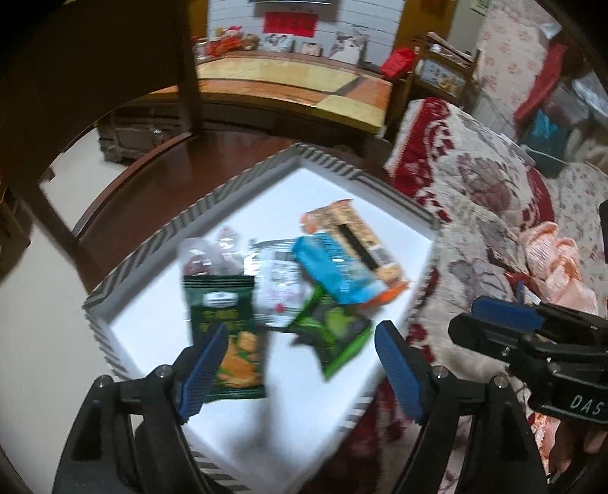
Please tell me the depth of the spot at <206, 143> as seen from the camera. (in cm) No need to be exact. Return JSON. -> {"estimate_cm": 35}
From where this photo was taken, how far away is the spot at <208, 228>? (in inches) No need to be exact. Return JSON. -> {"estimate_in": 9}
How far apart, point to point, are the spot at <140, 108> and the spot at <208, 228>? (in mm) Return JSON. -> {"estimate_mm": 887}
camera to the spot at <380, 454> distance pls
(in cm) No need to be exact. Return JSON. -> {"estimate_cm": 14}
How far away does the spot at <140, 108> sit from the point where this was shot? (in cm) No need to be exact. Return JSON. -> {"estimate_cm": 62}
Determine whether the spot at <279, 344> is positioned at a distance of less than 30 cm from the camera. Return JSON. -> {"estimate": true}
